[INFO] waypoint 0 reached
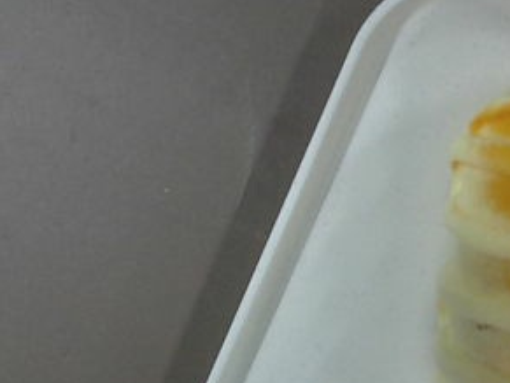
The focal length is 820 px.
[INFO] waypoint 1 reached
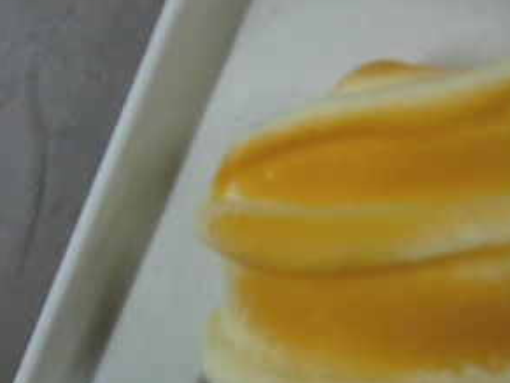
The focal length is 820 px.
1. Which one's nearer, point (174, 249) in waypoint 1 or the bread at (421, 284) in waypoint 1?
bread at (421, 284) in waypoint 1
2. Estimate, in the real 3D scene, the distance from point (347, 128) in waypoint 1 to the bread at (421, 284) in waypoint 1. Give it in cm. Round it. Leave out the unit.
2
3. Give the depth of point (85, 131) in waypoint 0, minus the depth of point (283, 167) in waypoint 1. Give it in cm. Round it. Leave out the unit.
13
